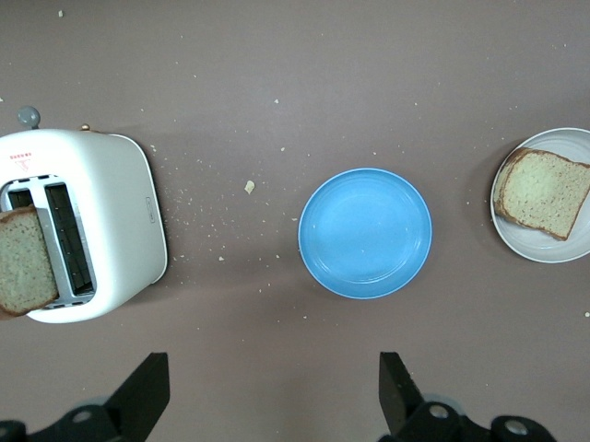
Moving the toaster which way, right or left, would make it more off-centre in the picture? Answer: left
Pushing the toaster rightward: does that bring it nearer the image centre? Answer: yes
